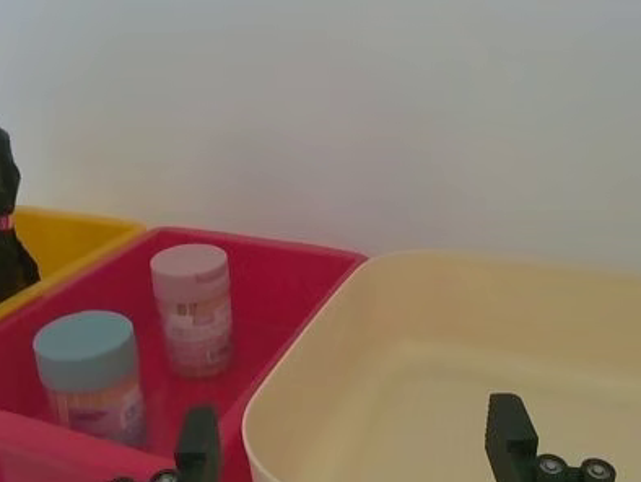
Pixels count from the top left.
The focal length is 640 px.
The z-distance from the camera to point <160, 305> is 40.9cm.
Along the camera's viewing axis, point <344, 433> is 37.6cm out.
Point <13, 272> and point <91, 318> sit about 17.3cm from each other.
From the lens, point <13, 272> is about 47.3cm away.
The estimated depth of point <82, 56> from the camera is 55.6cm.
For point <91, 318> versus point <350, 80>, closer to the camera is point <91, 318>.
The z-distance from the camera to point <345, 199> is 51.9cm.
